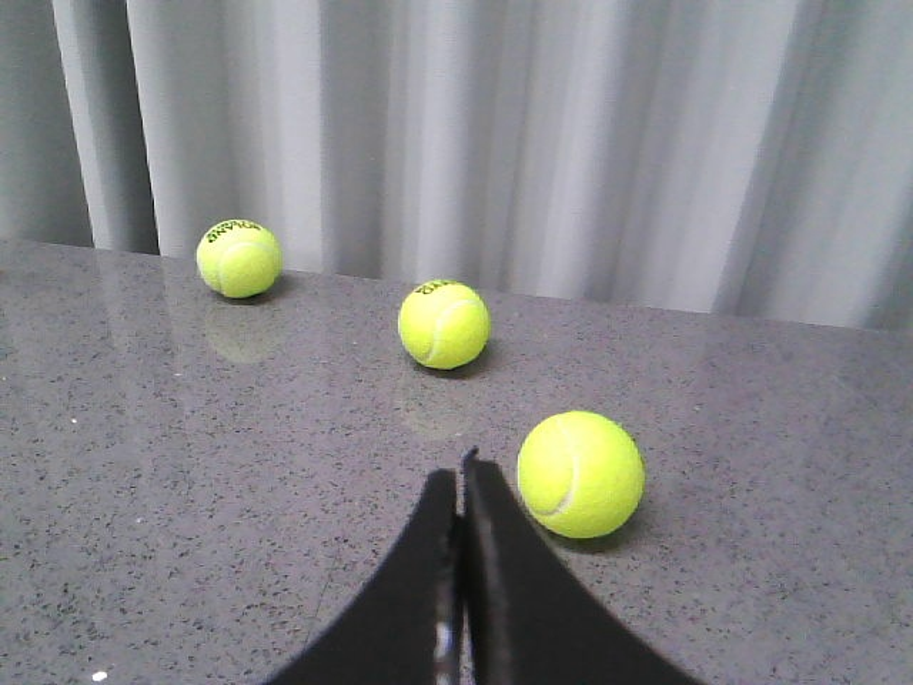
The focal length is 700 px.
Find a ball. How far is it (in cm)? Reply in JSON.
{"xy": [581, 474], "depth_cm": 35.3}
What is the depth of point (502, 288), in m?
0.716
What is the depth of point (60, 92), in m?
0.674
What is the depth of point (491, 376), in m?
0.528
